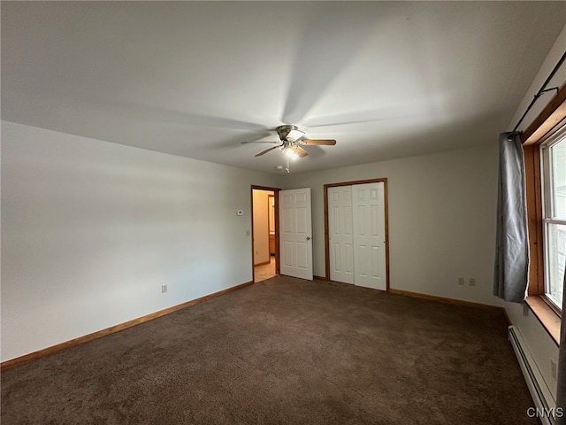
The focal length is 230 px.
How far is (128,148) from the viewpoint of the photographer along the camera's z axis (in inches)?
124

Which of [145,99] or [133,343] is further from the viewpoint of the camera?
[133,343]

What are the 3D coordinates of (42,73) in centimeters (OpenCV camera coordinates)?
(-157, -90, 153)

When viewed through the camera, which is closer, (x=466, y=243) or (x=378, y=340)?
(x=378, y=340)

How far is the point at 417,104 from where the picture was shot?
203 cm

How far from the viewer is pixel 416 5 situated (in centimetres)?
107

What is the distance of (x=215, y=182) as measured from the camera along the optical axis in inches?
167

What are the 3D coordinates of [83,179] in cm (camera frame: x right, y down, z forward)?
(-237, -39, 279)

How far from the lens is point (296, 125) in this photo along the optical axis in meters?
2.46

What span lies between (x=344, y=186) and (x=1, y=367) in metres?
5.07

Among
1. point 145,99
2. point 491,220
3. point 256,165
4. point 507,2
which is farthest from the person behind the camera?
point 256,165

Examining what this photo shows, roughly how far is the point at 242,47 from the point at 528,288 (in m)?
3.12

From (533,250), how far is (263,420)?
275 cm

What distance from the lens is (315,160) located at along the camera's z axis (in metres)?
4.11

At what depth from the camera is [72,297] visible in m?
2.66

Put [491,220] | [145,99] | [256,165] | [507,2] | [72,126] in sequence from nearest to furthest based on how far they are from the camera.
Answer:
[507,2] → [145,99] → [72,126] → [491,220] → [256,165]

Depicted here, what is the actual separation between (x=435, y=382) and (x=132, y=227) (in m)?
3.74

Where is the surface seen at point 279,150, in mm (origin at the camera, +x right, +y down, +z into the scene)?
(-44, -893, 3365)

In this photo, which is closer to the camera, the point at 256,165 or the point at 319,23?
the point at 319,23

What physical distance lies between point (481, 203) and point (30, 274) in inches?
221

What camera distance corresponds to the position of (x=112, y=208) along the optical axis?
9.91 ft

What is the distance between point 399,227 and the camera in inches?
162

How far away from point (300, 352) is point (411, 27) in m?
2.71
